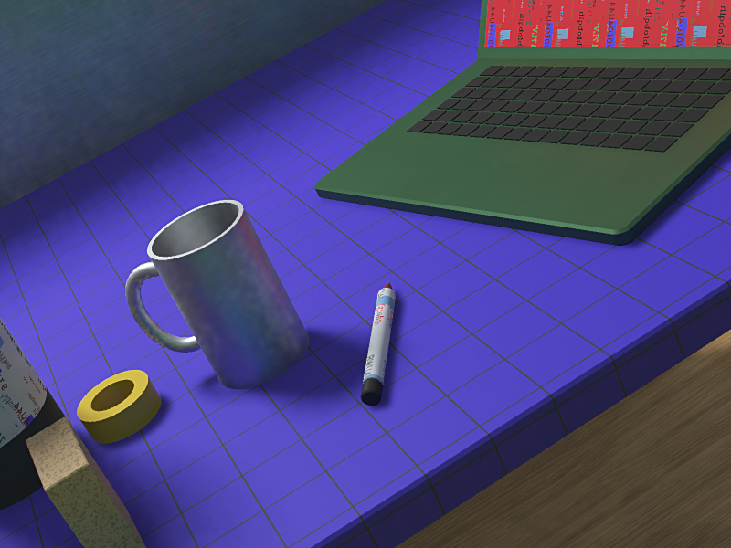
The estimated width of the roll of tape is 51mm.
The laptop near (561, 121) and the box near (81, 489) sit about 459mm from each other.
